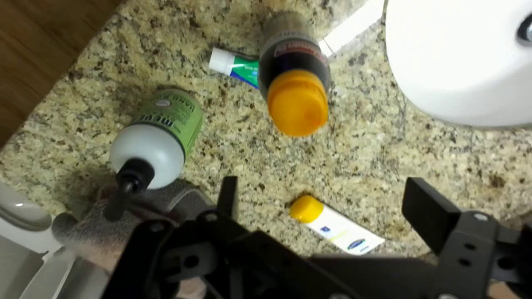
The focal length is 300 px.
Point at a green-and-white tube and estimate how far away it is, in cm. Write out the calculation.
Location: (246, 70)
Edges: (232, 77), (241, 54)
Apparent size = sqrt((241 - 232)^2 + (77 - 54)^2) = 25 px
Real size ≈ 2.6 cm
Distance = focal length * real size / apparent size = 300 * 2.6 / 25 = 31.2 cm
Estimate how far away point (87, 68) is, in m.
0.36
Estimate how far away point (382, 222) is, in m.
0.47
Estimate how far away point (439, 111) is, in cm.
36.8
